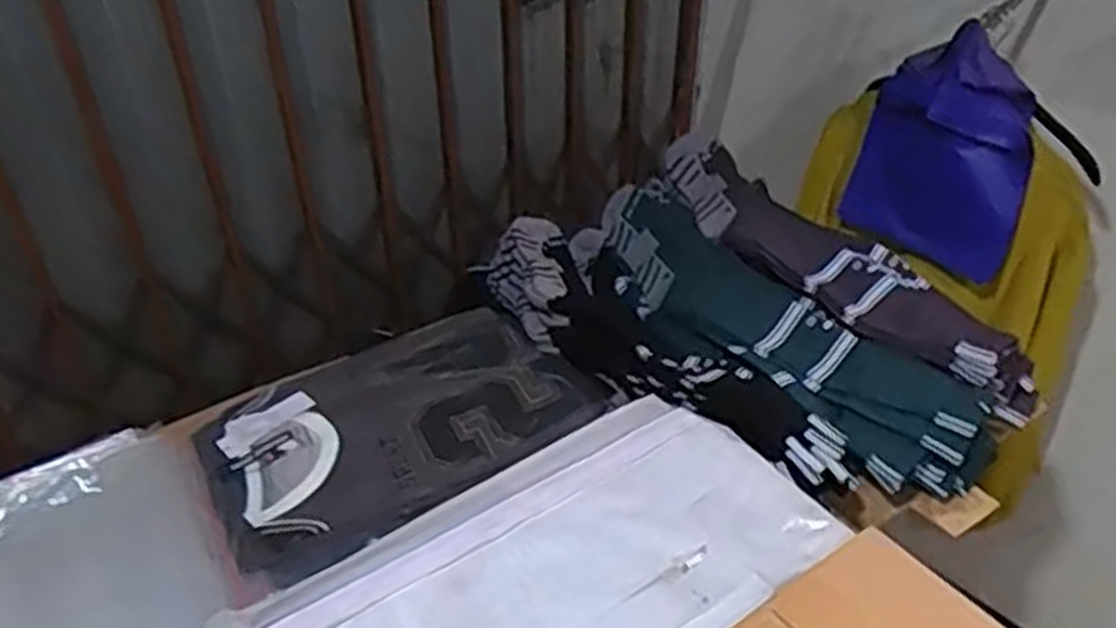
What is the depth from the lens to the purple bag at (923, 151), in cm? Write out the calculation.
Edge pixels: (977, 21), (896, 247)
Actual span across the view ≈ 36.0 cm
Span in the image = sqrt((977 - 896)^2 + (247 - 21)^2) = 240 px
Focal length ≈ 950 px
Distance from the camera = focal length * actual span / span in the image = 950 * 36.0 / 240 = 142.5 cm
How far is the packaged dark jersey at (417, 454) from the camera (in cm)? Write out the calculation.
Edge pixels: (239, 570), (606, 386)
Actual span across the view ≈ 43.1 cm
Span in the image = sqrt((606 - 239)^2 + (570 - 386)^2) = 411 px
Distance from the camera = focal length * actual span / span in the image = 950 * 43.1 / 411 = 99.6 cm
